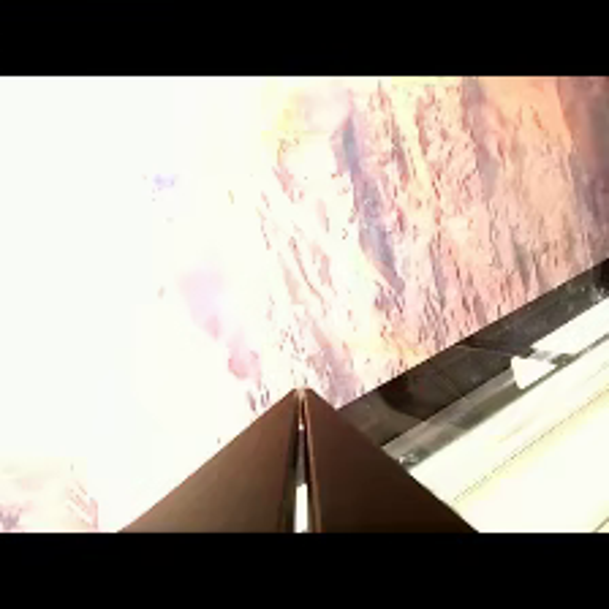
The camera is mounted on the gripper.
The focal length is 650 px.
* **the point at 131,101 ↔ the point at 420,384 distance (inches):** 9.0
* **camera distance difference the point at 398,430 vs the point at 131,101 (inches):** 4.0
* **depth of the point at 145,273 (inches):** 11.8
* **the point at 471,384 camera range (inches):** 16.4
* **measured depth of the point at 460,142 (inches):** 15.4
* **the point at 463,411 range from camera (inches):** 16.3
* **lens-to-point at 420,384 distance (inches):** 15.5
